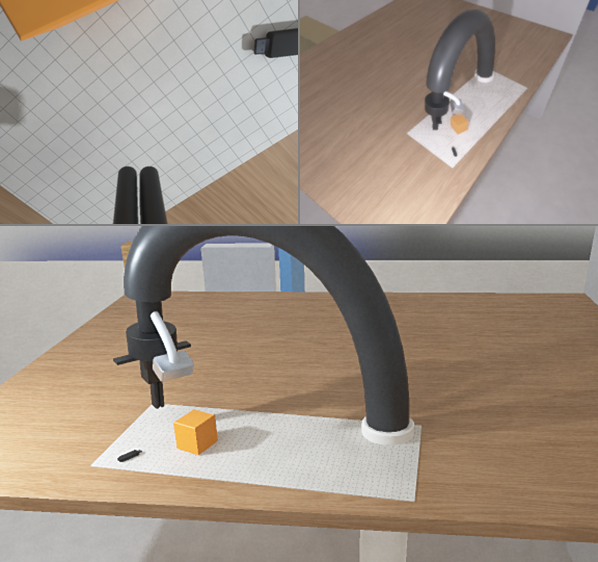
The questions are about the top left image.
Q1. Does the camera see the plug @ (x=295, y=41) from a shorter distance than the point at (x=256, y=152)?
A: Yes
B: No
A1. A

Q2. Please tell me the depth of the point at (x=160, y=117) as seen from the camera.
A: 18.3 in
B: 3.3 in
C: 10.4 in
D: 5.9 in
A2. D

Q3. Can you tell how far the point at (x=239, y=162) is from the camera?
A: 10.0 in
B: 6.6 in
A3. B

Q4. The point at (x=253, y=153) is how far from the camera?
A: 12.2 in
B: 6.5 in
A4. B

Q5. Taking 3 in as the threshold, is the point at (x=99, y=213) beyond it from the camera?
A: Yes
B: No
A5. A

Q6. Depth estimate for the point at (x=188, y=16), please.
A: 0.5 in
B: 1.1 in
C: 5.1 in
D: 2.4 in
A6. C

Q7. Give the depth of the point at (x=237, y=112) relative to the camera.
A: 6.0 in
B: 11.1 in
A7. A

